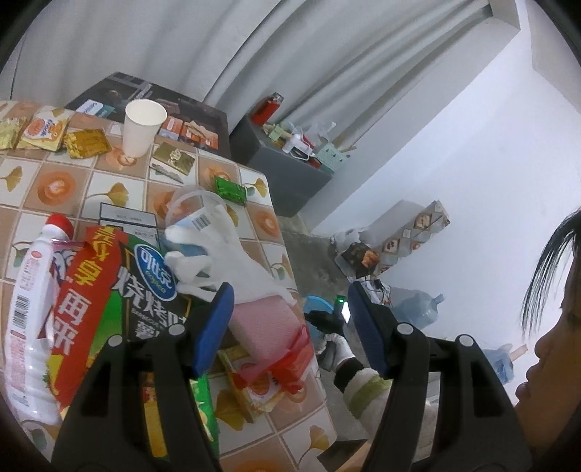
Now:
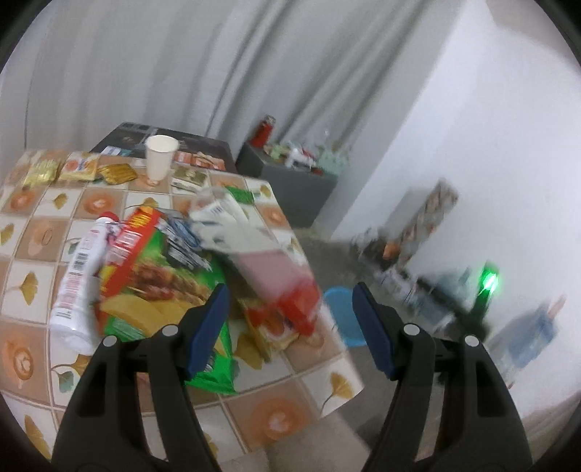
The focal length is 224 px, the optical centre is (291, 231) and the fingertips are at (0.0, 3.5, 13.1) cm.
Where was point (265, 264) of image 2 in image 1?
[259, 316]
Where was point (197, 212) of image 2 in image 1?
[176, 224]
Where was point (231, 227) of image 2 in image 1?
[219, 256]
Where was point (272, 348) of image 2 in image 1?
[257, 412]
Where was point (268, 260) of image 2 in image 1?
[263, 310]
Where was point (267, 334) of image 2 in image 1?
[251, 397]
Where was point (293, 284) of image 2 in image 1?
[289, 342]
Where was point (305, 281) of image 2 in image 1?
[302, 337]
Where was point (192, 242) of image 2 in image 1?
[165, 285]
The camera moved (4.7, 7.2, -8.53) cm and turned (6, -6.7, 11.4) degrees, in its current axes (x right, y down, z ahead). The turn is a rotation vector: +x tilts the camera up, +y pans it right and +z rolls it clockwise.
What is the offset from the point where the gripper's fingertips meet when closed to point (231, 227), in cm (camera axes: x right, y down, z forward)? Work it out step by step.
Same point in image 1: (219, 256)
Lens distortion: small
With the camera's turn undone = (219, 256) rotated by (-6, 6.7, -11.4) degrees = (254, 290)
Parallax in y = 290 - 227 = 63 px
Pixels from centre = 290 - 231 = 59 px
Depth = (focal length * move down - pixels from centre * move ahead) / parallax = (224 * 7.2 - 59 * (-8.53)) / 63 = (1612.8 - (-503.27)) / 63 = 2116.07 / 63 = 33.6 cm
Right of the camera: about -9.3 cm
Down from the camera: about -0.6 cm
From the fingertips = (right, down, depth) - fingertips = (-9.3, -0.6, 33.6) - (0.0, 3.5, 13.1) = (-9.3, -4.1, 20.5) cm
Would closing now pinch that exact spot? no
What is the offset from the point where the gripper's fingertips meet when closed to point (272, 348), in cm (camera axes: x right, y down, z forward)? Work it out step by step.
Same point in image 1: (257, 412)
Lens distortion: too large to triangulate
Estimated depth: about 24.6 cm
Right of the camera: about -2.4 cm
Down from the camera: about 14.3 cm
From the fingertips = (right, down, depth) - fingertips = (-2.4, 14.3, 24.6) - (0.0, 3.5, 13.1) = (-2.4, 10.8, 11.5) cm
Would closing now pinch that exact spot? no
